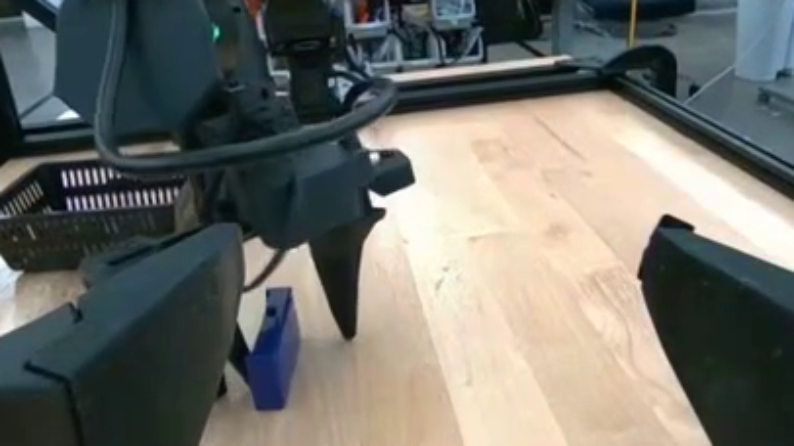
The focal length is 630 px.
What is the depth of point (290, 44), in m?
0.714
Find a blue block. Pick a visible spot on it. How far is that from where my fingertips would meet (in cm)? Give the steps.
Where the fingertips would meet: pixel (440, 249), depth ≈ 10.9 cm
Blue block: pixel (278, 345), depth ≈ 33.2 cm
Forward = object depth - fingertip depth = 33.2 - 10.9 = 22.3 cm
Right of the fingertips ≈ -6.4 cm
Down from the fingertips ≈ 8.9 cm
Total distance = √(forward² + right² + down²) = √(22.3² + (-6.4)² + 8.9²) = 24.8 cm
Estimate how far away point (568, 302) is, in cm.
39.1
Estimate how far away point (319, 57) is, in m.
0.732
